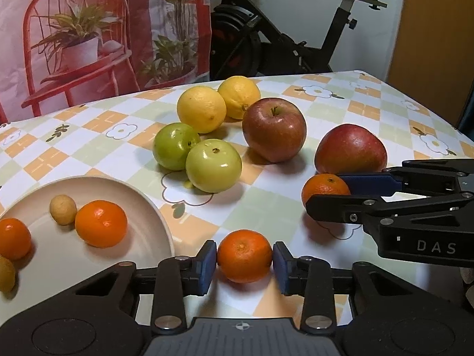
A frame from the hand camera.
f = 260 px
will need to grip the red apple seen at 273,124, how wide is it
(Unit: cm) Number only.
6.4
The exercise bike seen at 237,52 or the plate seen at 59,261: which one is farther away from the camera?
exercise bike
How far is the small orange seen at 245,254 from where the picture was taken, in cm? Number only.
14.9
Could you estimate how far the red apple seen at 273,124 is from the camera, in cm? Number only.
23.3
